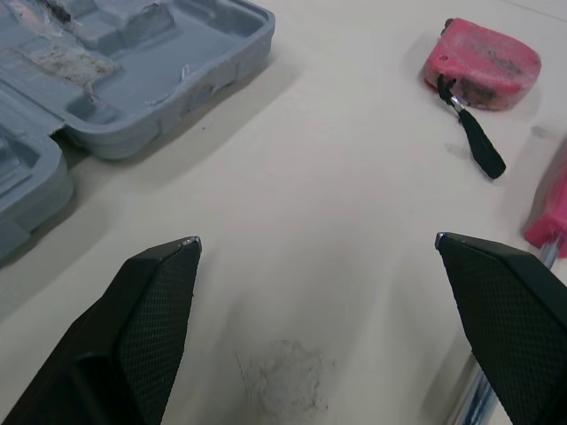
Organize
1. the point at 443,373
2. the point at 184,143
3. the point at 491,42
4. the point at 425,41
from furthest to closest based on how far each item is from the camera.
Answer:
1. the point at 425,41
2. the point at 491,42
3. the point at 184,143
4. the point at 443,373

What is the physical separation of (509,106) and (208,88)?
0.164m

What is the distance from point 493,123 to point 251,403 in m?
0.183

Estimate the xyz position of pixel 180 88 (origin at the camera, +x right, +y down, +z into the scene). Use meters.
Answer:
(-0.044, -0.053, 0.147)

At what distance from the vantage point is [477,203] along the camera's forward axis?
15.4cm

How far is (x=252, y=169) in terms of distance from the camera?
6.03 inches

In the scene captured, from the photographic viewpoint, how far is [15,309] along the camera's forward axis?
110 mm

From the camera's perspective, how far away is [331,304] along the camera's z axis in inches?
4.82

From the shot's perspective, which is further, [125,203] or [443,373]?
[125,203]

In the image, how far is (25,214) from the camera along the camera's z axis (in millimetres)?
115

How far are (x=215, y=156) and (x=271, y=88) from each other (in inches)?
2.24

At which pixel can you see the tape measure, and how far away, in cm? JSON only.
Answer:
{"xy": [489, 61], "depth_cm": 19.1}

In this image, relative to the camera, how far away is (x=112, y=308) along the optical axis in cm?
6.4

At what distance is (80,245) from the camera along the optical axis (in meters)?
0.125

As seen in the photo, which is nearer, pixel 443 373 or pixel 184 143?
pixel 443 373

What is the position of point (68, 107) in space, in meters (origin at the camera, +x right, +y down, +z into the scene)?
(-0.088, -0.043, 0.141)

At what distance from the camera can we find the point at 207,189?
14.5 centimetres

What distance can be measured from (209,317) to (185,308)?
27 mm
